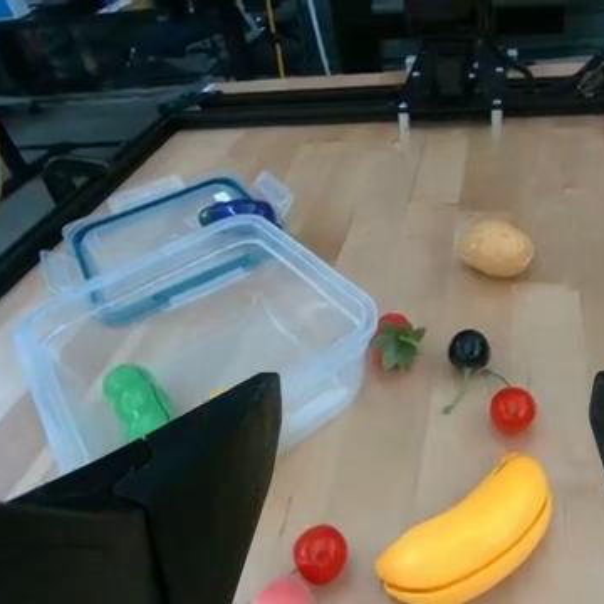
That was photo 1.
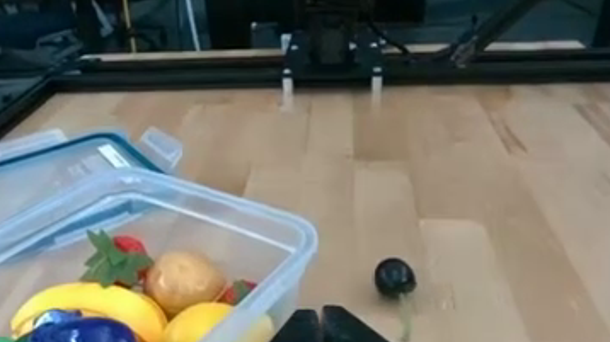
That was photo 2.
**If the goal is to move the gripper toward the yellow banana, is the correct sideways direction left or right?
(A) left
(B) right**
A

